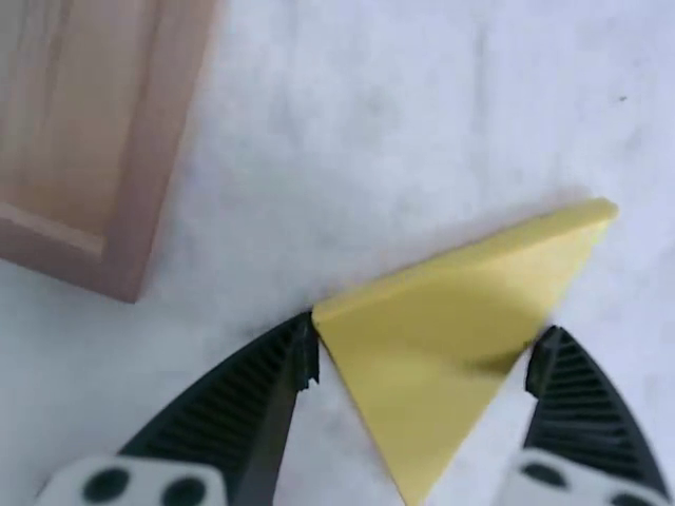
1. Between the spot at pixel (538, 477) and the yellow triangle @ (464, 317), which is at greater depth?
The yellow triangle @ (464, 317) lies farther out.
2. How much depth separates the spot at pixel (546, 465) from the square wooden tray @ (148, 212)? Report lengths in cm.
My estimate is 2.6 centimeters.
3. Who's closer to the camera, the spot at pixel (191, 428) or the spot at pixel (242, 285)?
The spot at pixel (191, 428) sits closer.
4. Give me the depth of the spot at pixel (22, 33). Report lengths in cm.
Somewhere near 9.7 centimeters.
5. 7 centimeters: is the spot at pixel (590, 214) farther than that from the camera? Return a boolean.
True
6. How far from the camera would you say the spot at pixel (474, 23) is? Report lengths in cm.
Maybe 9.3 centimeters.
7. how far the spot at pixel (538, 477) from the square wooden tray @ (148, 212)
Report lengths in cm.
They're about 8.9 centimeters apart.
